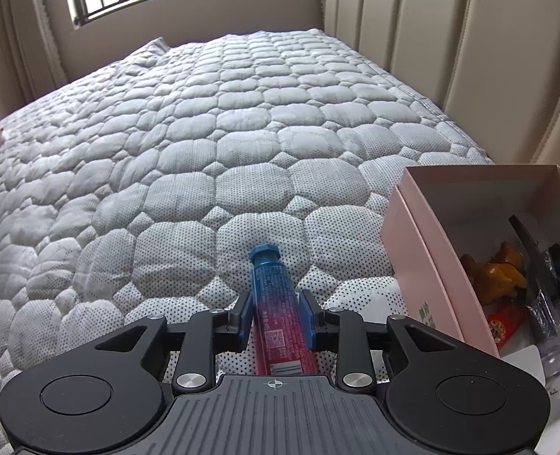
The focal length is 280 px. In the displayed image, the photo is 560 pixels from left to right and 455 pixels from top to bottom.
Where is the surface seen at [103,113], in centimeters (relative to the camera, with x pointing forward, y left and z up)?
(42.8, 33.4, 21.9)

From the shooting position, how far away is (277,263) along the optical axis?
17.9cm

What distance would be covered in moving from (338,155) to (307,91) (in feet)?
0.62

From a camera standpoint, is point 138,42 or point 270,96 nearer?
point 270,96

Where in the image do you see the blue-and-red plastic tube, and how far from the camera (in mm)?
[281,310], 143 mm

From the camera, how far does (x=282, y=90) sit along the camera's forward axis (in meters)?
0.41

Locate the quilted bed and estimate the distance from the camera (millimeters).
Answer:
[183,163], 286 millimeters

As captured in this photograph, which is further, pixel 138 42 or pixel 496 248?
pixel 138 42

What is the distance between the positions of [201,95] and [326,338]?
44.1cm

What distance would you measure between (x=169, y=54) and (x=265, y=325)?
2.910ft

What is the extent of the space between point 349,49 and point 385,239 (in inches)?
25.85

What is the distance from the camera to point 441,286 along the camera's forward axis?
0.12 meters

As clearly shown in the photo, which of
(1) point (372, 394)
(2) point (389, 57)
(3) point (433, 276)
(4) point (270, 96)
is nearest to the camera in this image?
(1) point (372, 394)

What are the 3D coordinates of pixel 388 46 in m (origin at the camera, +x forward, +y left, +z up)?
(0.459, -0.225, 0.370)

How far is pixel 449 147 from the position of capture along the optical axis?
0.947ft

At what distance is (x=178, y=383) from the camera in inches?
2.33

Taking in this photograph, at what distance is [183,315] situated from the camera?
0.557 feet

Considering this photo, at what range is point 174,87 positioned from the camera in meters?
0.48

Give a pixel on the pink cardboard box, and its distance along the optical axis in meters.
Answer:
(420, 261), 0.145 meters

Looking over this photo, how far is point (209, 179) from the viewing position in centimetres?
26.5
